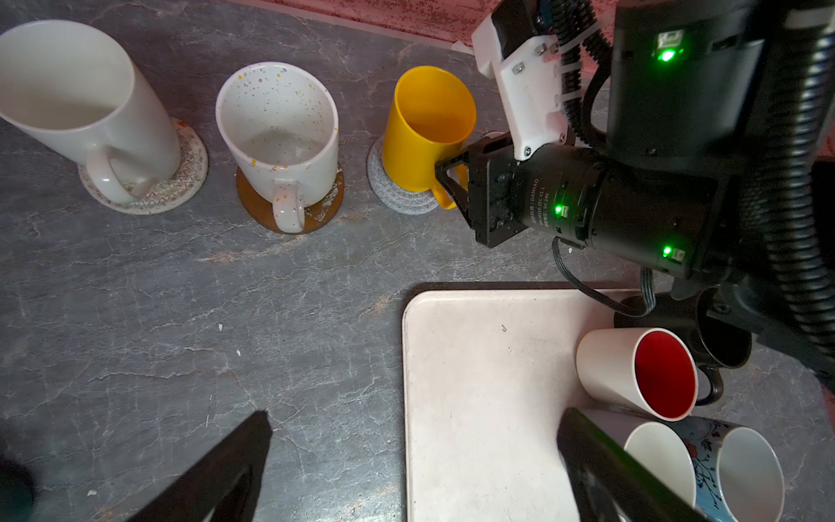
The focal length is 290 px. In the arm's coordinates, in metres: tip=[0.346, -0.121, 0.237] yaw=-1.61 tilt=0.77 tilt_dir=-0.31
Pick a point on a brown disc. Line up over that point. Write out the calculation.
Brown disc: pixel (321, 212)
Going straight down, the gripper lands at: (359, 370)
Error right in the image ≈ -0.050 m
Error up in the image ≈ 0.153 m
Image right, in the arm's axes = (cos(yaw), sin(yaw)) = (cos(-1.61), sin(-1.61)) = (-0.039, -0.999)
Image up, in the arm's axes = (-sin(yaw), cos(yaw)) = (0.999, -0.039)
Move = error right · image right + error up · image up = -0.050 · (-0.039, -0.999) + 0.153 · (0.999, -0.039) = (0.155, 0.044) m
Goal = tip + move = (0.346, -0.121) + (0.155, 0.044) = (0.501, -0.077) m
Length of the move = √(0.155² + 0.044²) = 0.161 m
Lined up already (within 0.02 m)? 0.161 ≥ 0.02, so no
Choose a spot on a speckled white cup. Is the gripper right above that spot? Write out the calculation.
Speckled white cup: pixel (278, 127)
Going straight down, the gripper lands at: (359, 370)
Error right in the image ≈ -0.097 m
Error up in the image ≈ 0.226 m
Image right, in the arm's axes = (cos(yaw), sin(yaw)) = (cos(-1.61), sin(-1.61)) = (-0.039, -0.999)
Image up, in the arm's axes = (-sin(yaw), cos(yaw)) = (0.999, -0.039)
Move = error right · image right + error up · image up = -0.097 · (-0.039, -0.999) + 0.226 · (0.999, -0.039) = (0.230, 0.088) m
Goal = tip + move = (0.346, -0.121) + (0.230, 0.088) = (0.576, -0.033) m
Length of the move = √(0.230² + 0.088²) = 0.246 m
Lined up (within 0.02 m)? 0.246 ≥ 0.02, so no
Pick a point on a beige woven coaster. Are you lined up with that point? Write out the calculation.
Beige woven coaster: pixel (181, 181)
Going straight down, the gripper lands at: (359, 370)
Error right in the image ≈ -0.187 m
Error up in the image ≈ 0.174 m
Image right, in the arm's axes = (cos(yaw), sin(yaw)) = (cos(-1.61), sin(-1.61)) = (-0.039, -0.999)
Image up, in the arm's axes = (-sin(yaw), cos(yaw)) = (0.999, -0.039)
Move = error right · image right + error up · image up = -0.187 · (-0.039, -0.999) + 0.174 · (0.999, -0.039) = (0.181, 0.180) m
Goal = tip + move = (0.346, -0.121) + (0.181, 0.180) = (0.527, 0.059) m
Length of the move = √(0.181² + 0.180²) = 0.255 m
Lined up (within 0.02 m)? 0.255 ≥ 0.02, so no
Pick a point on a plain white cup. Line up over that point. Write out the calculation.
Plain white cup: pixel (68, 91)
Going straight down, the gripper lands at: (359, 370)
Error right in the image ≈ -0.243 m
Error up in the image ≈ 0.207 m
Image right, in the arm's axes = (cos(yaw), sin(yaw)) = (cos(-1.61), sin(-1.61)) = (-0.039, -0.999)
Image up, in the arm's axes = (-sin(yaw), cos(yaw)) = (0.999, -0.039)
Move = error right · image right + error up · image up = -0.243 · (-0.039, -0.999) + 0.207 · (0.999, -0.039) = (0.216, 0.235) m
Goal = tip + move = (0.346, -0.121) + (0.216, 0.235) = (0.562, 0.114) m
Length of the move = √(0.216² + 0.235²) = 0.319 m
Lined up already (within 0.02 m)? 0.319 ≥ 0.02, so no
